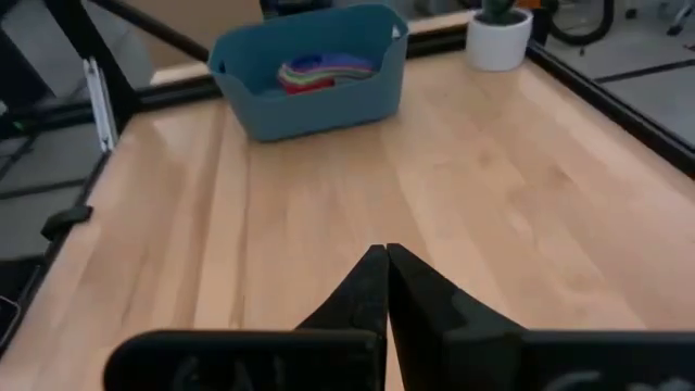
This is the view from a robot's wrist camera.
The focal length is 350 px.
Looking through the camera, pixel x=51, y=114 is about 66 cm away.
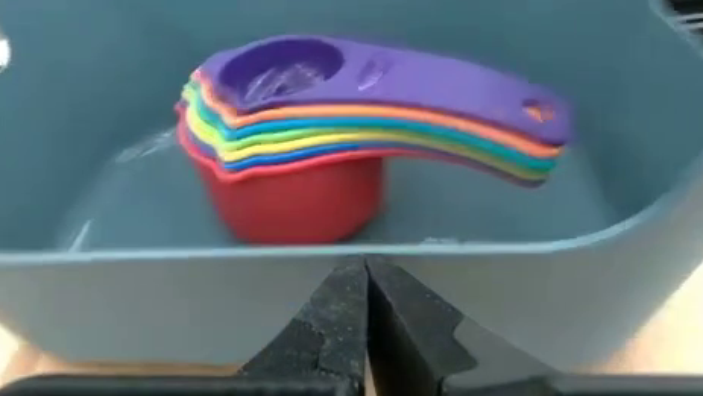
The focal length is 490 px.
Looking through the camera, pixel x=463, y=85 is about 16 cm away.
